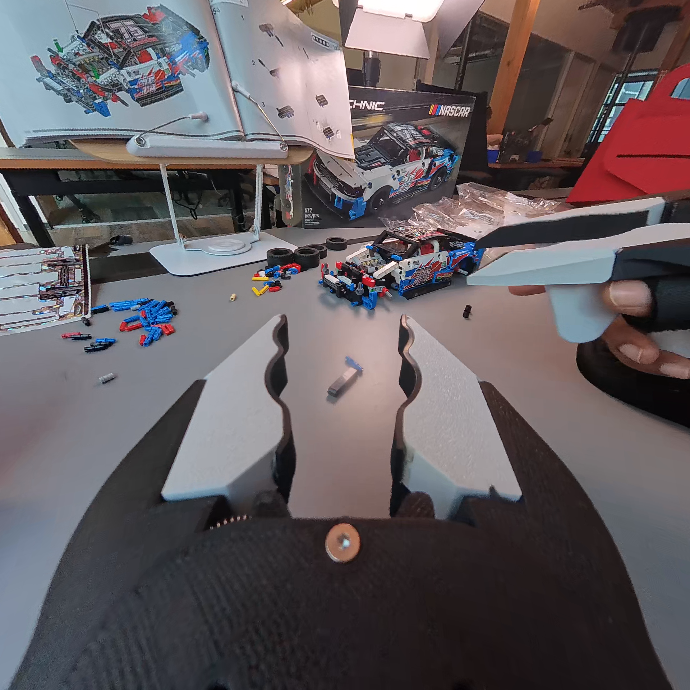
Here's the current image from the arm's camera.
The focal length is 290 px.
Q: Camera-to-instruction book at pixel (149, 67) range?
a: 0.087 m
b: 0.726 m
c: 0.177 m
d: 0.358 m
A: d
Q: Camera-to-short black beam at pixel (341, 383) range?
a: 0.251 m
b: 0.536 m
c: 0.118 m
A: a
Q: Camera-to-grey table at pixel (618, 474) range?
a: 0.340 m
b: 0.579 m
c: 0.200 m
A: c
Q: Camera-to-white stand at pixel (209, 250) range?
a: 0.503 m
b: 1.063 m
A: a
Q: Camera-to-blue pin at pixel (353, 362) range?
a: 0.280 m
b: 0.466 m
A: a
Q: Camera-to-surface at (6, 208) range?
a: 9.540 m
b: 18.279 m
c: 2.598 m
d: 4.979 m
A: c
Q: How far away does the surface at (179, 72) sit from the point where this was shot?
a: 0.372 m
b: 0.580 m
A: a
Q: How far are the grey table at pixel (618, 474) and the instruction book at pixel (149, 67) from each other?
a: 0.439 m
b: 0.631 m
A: b
